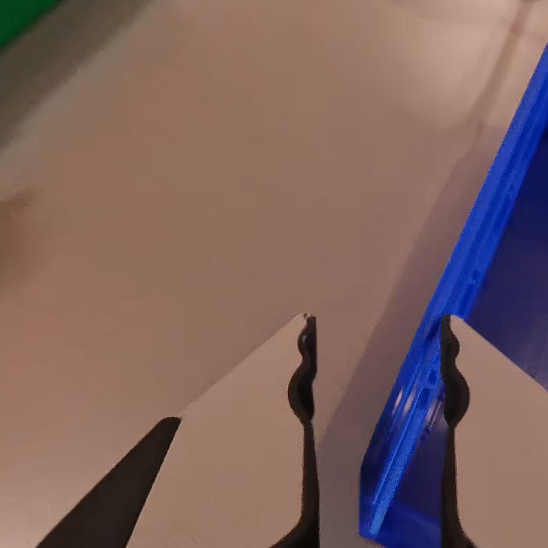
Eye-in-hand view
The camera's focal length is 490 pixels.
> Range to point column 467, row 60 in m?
0.354 m
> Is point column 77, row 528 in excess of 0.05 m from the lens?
yes
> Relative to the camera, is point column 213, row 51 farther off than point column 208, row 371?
yes
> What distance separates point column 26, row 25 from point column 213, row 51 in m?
0.128 m
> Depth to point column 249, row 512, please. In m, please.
0.071 m
